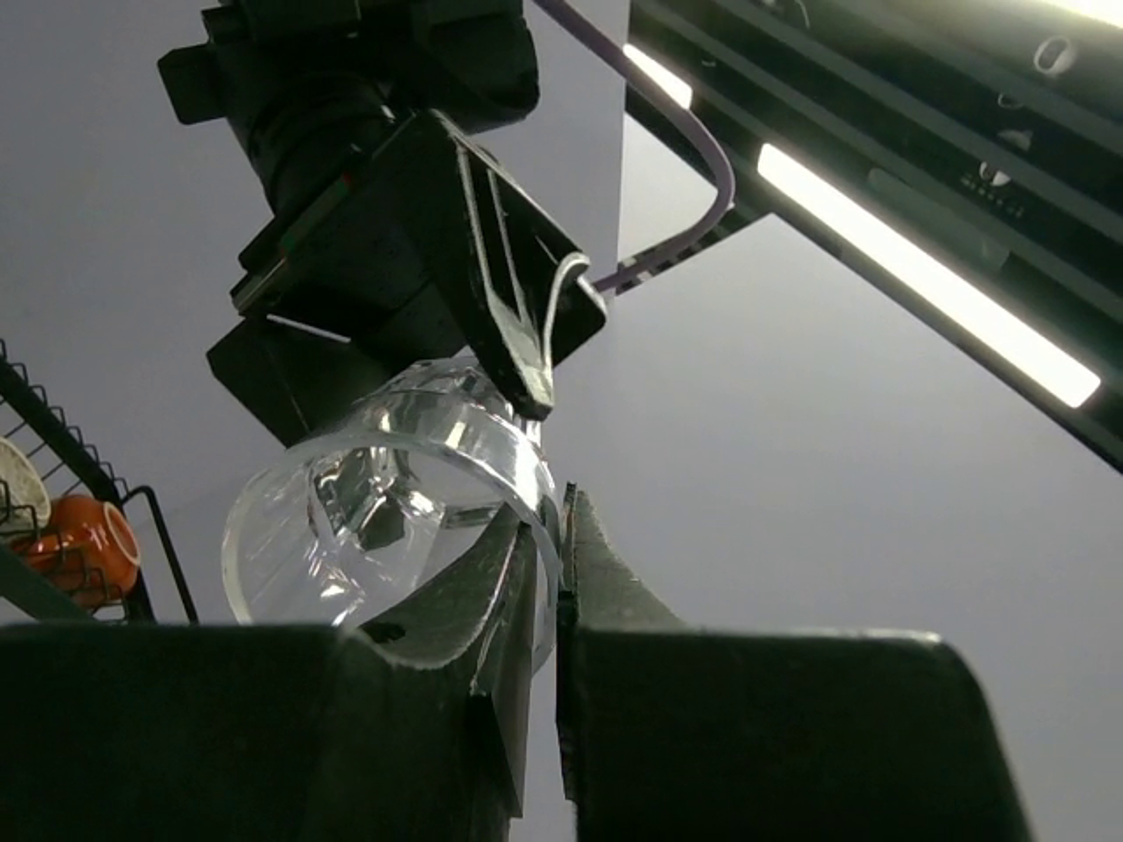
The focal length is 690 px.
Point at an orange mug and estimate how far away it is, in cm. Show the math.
Position in the image: (88, 551)
Edge pixels: (52, 516), (129, 588)
Span in pixels = √((129 − 52)² + (588 − 516)²) = 105 px
True span ≈ 6.9 cm
Depth = focal length × true span ÷ span in pixels = 690 × 6.9 ÷ 105 = 45.3 cm
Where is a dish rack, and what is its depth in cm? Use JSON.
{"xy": [67, 463], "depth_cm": 53.7}
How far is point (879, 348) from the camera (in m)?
0.938
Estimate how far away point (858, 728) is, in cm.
3.2
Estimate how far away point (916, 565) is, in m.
0.738
